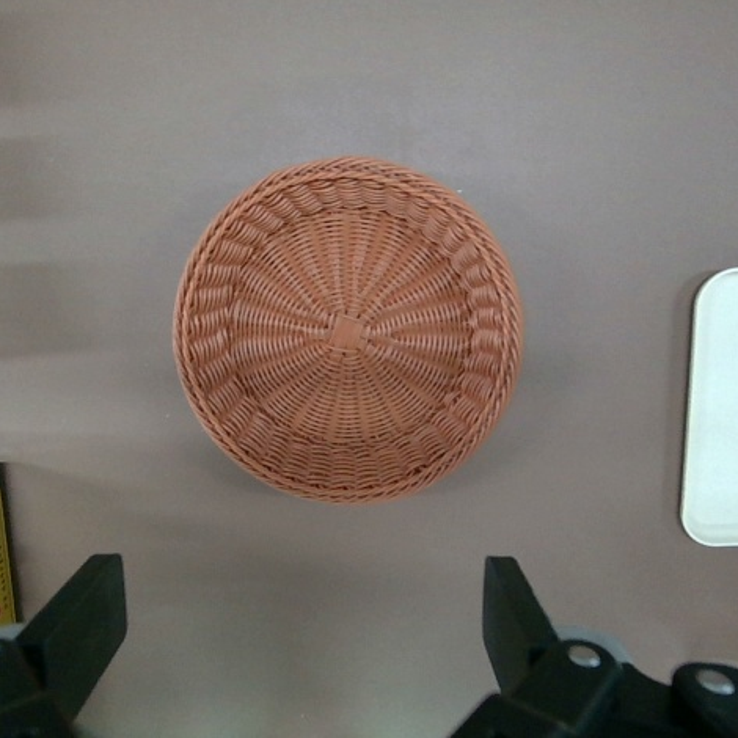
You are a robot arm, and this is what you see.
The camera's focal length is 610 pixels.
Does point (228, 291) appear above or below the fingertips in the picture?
Above.
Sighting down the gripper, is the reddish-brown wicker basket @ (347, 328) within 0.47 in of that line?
No.
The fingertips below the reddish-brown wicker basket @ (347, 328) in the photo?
Yes.
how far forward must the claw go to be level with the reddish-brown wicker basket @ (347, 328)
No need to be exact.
40 cm.
